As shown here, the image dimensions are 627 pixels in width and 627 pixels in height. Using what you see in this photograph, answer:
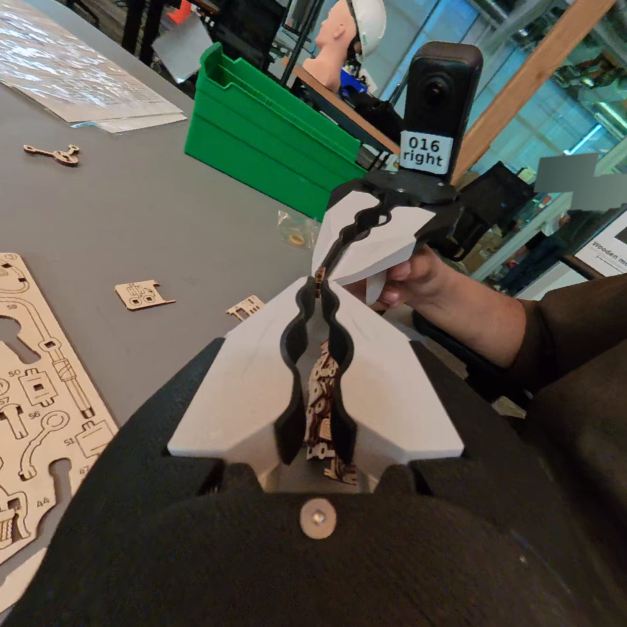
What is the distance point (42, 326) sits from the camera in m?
0.169

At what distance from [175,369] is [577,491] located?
30.4 cm

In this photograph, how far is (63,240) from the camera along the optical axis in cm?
21.3

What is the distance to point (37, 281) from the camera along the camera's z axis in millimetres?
186

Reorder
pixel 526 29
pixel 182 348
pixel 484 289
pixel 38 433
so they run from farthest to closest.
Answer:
pixel 526 29 > pixel 484 289 > pixel 182 348 > pixel 38 433

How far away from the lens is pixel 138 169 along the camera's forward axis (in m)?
0.314

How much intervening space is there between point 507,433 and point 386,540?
1.50 inches

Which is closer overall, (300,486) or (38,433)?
(38,433)

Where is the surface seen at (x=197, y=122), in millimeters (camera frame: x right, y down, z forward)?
(-135, -226, 365)

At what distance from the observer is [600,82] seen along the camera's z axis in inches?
146.47

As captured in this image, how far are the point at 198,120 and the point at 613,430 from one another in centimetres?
49.8

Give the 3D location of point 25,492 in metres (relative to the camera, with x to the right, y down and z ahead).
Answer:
(-0.111, 0.069, 0.125)

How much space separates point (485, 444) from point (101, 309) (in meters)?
0.214

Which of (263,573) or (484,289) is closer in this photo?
(263,573)

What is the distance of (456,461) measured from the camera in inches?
2.46

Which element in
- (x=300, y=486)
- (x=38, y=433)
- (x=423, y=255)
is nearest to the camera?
(x=38, y=433)

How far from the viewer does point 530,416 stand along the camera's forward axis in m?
0.315

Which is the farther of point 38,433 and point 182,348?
point 182,348

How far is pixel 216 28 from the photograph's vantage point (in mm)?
2469

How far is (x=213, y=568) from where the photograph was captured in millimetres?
46

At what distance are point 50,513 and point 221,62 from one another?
584 mm

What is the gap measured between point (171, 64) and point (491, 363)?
10.576ft

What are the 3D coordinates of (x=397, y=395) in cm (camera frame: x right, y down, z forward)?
(2.1, 2.0, 7.6)
